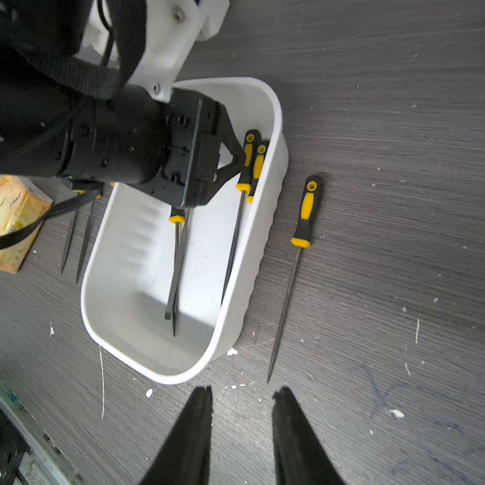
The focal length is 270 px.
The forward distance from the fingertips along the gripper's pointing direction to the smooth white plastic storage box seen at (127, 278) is 7.4 in.
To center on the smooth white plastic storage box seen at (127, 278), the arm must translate left.
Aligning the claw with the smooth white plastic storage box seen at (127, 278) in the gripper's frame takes 5.2 in to the left and 3.0 in down.
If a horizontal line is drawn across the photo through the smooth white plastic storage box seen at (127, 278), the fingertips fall below it.
